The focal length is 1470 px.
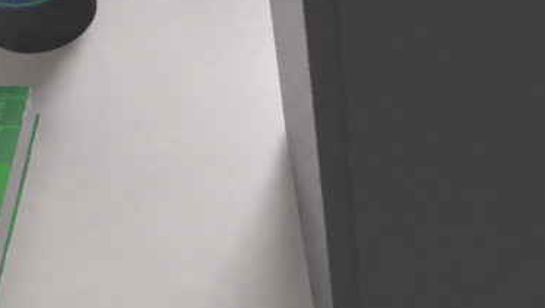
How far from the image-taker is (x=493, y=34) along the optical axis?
0.363 metres

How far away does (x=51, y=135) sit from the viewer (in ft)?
2.922

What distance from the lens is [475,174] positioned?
0.406 metres

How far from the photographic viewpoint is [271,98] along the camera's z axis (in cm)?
89.4

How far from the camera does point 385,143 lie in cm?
39.1
